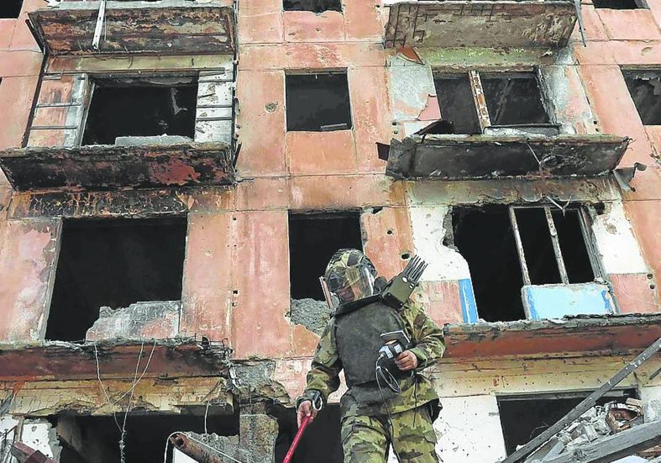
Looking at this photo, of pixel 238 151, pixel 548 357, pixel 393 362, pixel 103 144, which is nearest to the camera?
pixel 393 362

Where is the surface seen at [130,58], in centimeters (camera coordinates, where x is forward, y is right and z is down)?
(1149, -362, -313)

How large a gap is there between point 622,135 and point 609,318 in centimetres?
421

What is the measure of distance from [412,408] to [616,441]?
1.56 metres

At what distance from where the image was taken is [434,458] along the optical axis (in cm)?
474

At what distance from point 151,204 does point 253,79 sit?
312cm

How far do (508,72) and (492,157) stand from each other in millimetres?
2712

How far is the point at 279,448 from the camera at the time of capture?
1089 cm

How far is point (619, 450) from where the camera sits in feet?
11.6

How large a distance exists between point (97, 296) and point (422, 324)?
944cm

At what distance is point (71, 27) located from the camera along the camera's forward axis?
1098 cm

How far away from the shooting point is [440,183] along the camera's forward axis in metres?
10.5

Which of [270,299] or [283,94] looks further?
[283,94]

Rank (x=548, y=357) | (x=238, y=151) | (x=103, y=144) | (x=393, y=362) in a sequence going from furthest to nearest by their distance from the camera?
(x=103, y=144), (x=238, y=151), (x=548, y=357), (x=393, y=362)

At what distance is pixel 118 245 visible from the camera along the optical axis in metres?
11.7

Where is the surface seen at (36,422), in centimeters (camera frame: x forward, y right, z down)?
(836, -388, 252)

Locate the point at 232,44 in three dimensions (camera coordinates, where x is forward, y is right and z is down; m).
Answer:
(11.41, -1.76, -3.36)

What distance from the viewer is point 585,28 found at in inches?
491

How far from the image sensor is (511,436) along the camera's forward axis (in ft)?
40.4

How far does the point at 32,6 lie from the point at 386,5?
6.94 metres

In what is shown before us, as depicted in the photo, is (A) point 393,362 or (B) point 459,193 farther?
(B) point 459,193

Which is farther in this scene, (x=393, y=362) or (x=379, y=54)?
(x=379, y=54)

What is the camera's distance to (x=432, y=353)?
490 cm
